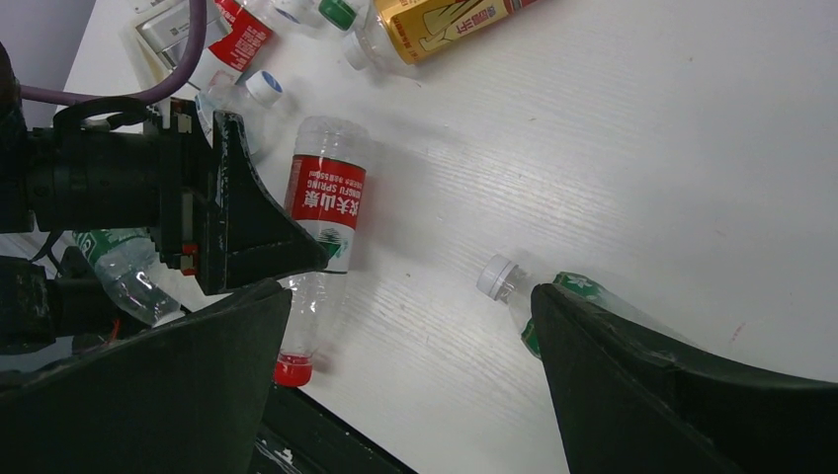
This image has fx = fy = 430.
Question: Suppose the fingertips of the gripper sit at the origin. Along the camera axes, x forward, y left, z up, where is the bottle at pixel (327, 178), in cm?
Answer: (19.3, 6.8, 6.4)

